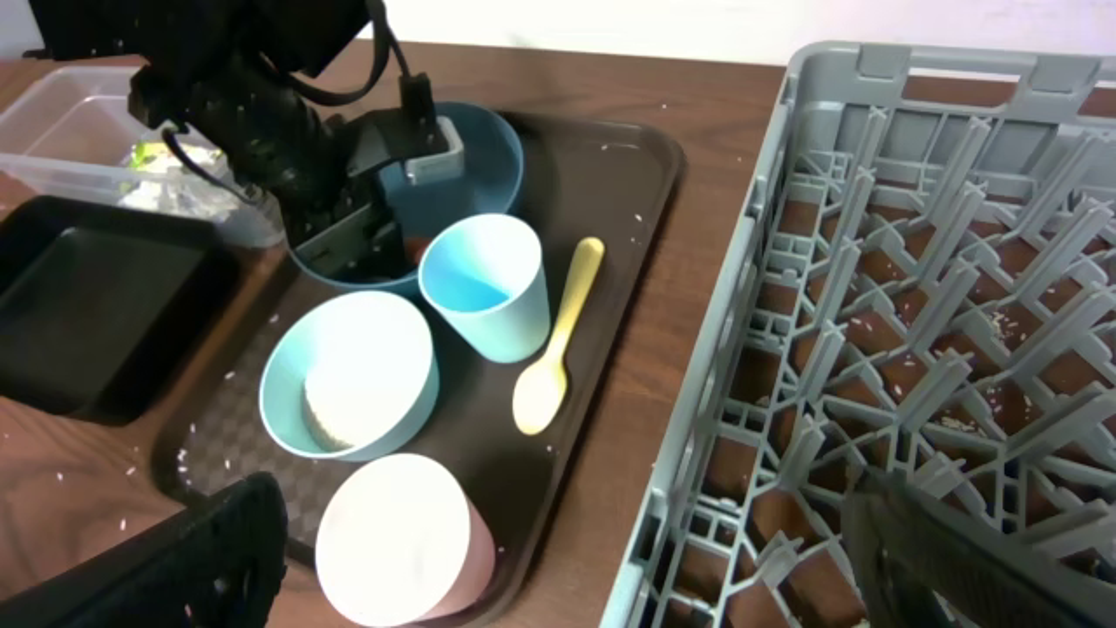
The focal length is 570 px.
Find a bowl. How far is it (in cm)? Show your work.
Location: (361, 341)
Opposite edges: (262, 376), (438, 376)
Apparent size = 438 − 262 = 176 px
True size ≈ 12.1 cm
Distance = focal length × true size / apparent size = 570 × 12.1 / 176 = 39.2 cm
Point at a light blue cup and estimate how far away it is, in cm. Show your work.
Location: (482, 279)
Opposite edges: (445, 231), (547, 334)
Apparent size = √((547 − 445)² + (334 − 231)²) = 145 px
True size ≈ 9.7 cm
Distance = focal length × true size / apparent size = 570 × 9.7 / 145 = 38.1 cm
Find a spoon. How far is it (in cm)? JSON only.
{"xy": [541, 386], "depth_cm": 37.8}
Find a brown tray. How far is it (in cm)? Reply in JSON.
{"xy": [602, 164], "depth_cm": 49.0}
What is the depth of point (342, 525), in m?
0.277
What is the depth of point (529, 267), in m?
0.363
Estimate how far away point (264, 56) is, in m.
0.310
